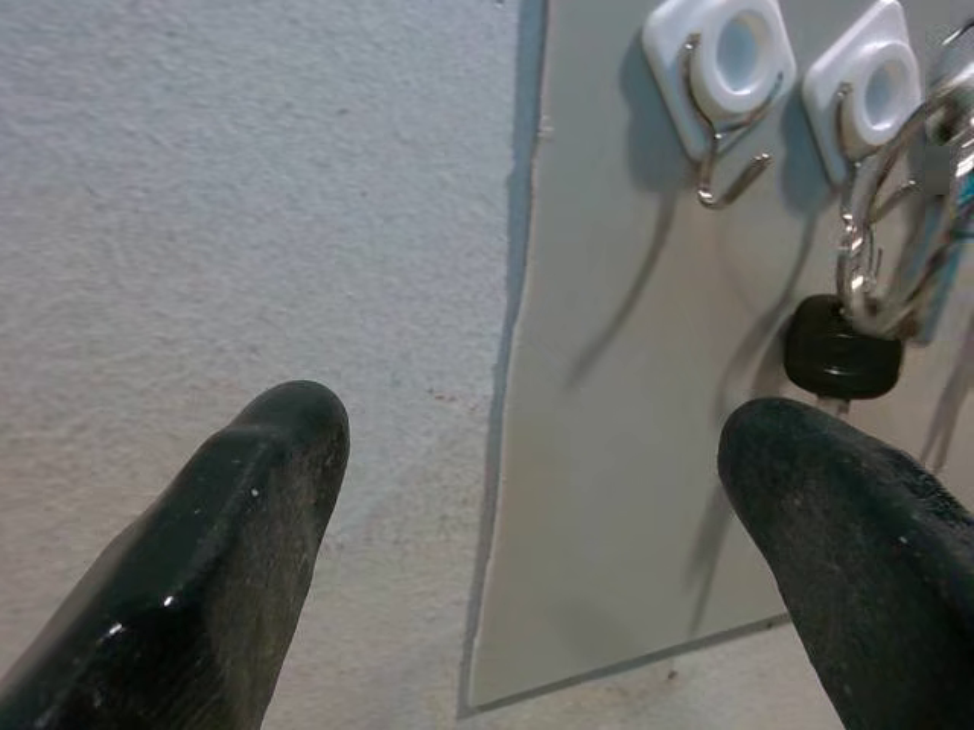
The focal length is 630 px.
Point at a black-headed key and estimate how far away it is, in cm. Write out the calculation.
Location: (843, 345)
Opposite edges: (813, 393), (857, 330)
Size in pixels = sqrt((857 - 813)^2 + (393 - 330)^2) = 77 px
Actual size: about 2.5 cm
Depth = focal length * actual size / size in pixels = 630 * 2.5 / 77 = 20.5 cm
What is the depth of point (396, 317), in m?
0.160
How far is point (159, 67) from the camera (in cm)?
12.3
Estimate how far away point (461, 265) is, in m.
0.164
